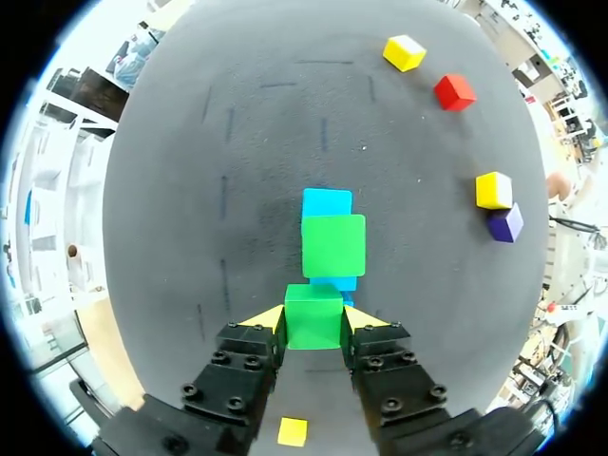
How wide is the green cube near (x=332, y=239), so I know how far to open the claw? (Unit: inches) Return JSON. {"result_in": 1.2}
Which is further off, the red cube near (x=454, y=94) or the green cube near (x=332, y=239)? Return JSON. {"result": "red cube"}
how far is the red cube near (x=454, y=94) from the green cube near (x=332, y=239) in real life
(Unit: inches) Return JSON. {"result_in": 7.4}
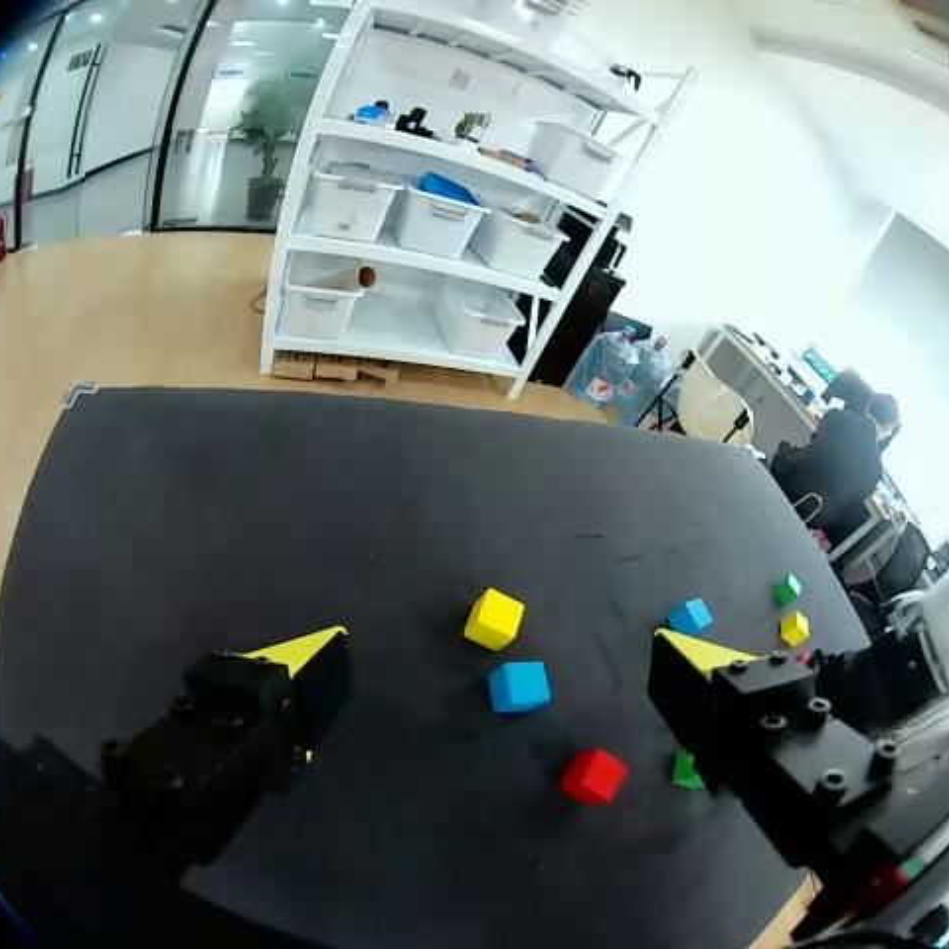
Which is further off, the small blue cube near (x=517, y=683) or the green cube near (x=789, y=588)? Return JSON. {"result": "green cube"}
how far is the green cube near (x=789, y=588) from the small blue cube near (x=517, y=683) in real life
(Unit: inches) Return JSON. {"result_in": 18.2}
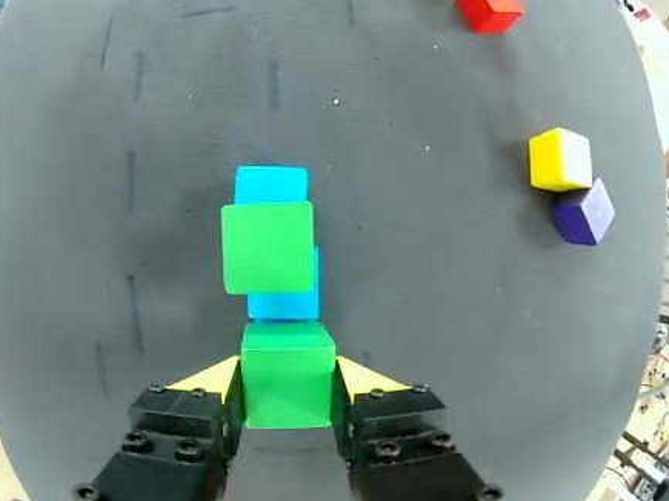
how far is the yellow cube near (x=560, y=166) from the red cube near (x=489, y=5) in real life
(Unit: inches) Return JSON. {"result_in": 4.0}
